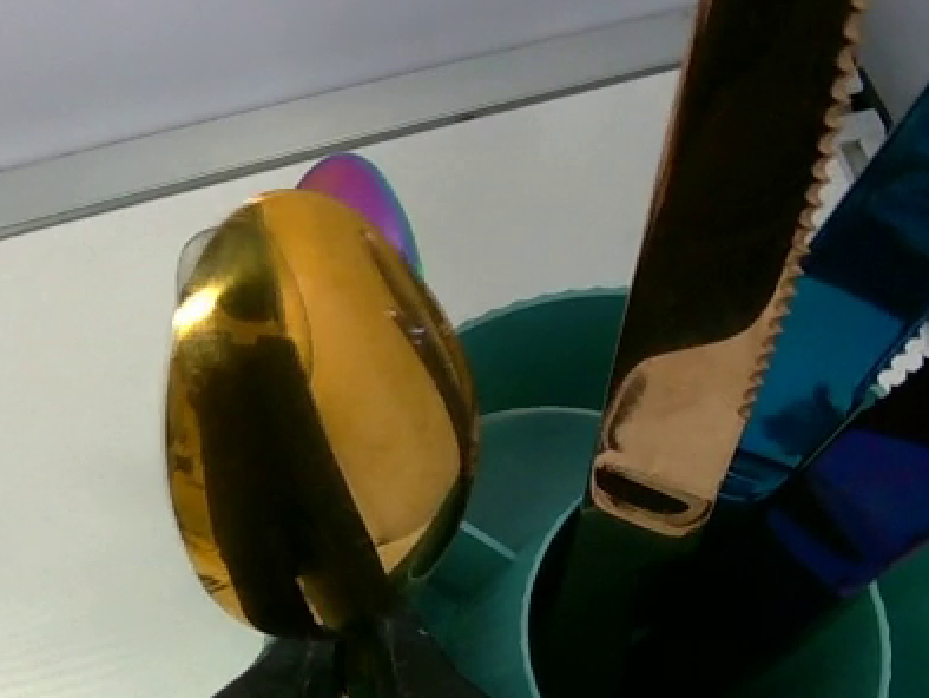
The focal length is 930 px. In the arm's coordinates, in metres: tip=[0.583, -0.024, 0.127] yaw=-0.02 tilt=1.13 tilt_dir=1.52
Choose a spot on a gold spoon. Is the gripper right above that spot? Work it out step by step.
Gold spoon: at (314, 432)
Where the gripper would land: (352, 616)
Gap right in the picture ~ -0.006 m
Gap up in the picture ~ 0.011 m
Picture right, in the arm's axes = (cos(yaw), sin(yaw)) = (cos(-0.02), sin(-0.02)) = (1.000, -0.020)
Picture up, in the arm's axes = (-sin(yaw), cos(yaw)) = (0.020, 1.000)
Move = gap right * picture right + gap up * picture up = -0.006 * (1.000, -0.020) + 0.011 * (0.020, 1.000) = (-0.006, 0.011) m
Goal = tip + move = (0.583, -0.024) + (-0.006, 0.011) = (0.577, -0.013) m
Length of the move = sqrt((-0.006)**2 + 0.011**2) = 0.013 m
Lined up (within 0.02 m)? 0.013 < 0.02, so yes
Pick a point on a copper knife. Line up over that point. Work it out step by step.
Copper knife: at (739, 185)
Where the gripper would land: (352, 616)
Gap right in the picture ~ 0.037 m
Gap up in the picture ~ 0.036 m
Picture right, in the arm's axes = (cos(yaw), sin(yaw)) = (cos(-0.02), sin(-0.02)) = (1.000, -0.020)
Picture up, in the arm's axes = (-sin(yaw), cos(yaw)) = (0.020, 1.000)
Move = gap right * picture right + gap up * picture up = 0.037 * (1.000, -0.020) + 0.036 * (0.020, 1.000) = (0.038, 0.035) m
Goal = tip + move = (0.583, -0.024) + (0.038, 0.035) = (0.621, 0.011) m
Length of the move = sqrt(0.038**2 + 0.035**2) = 0.052 m
Lined up before the move (within 0.02 m)? 0.052 >= 0.02, so no
